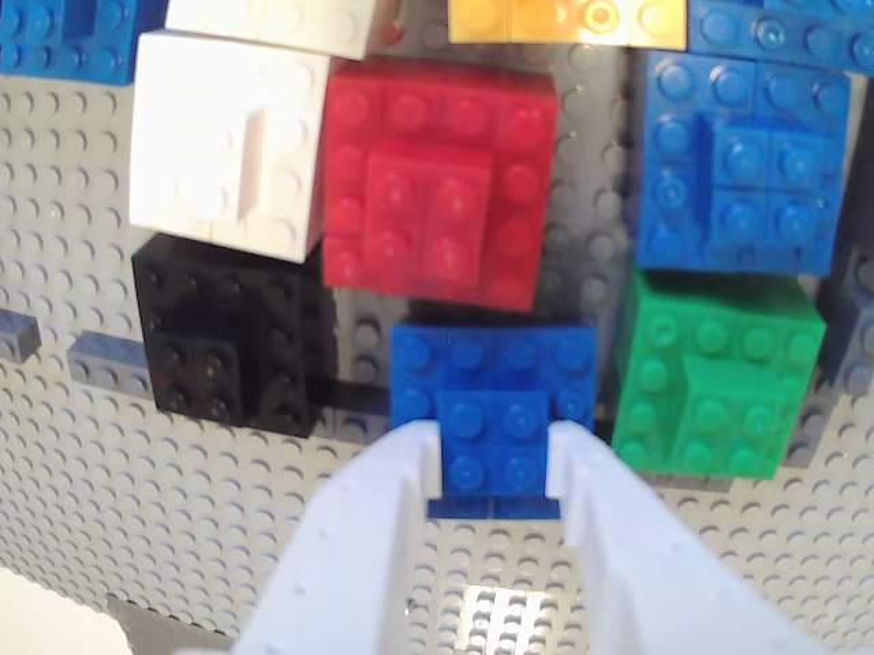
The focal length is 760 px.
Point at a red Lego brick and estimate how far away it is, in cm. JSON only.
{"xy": [439, 149], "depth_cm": 10.1}
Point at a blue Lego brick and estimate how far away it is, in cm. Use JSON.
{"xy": [62, 40], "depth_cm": 8.9}
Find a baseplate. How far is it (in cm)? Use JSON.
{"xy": [168, 512], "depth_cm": 17.6}
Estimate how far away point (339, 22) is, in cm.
9.6
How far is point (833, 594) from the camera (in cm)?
16.7
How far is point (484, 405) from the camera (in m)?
0.114
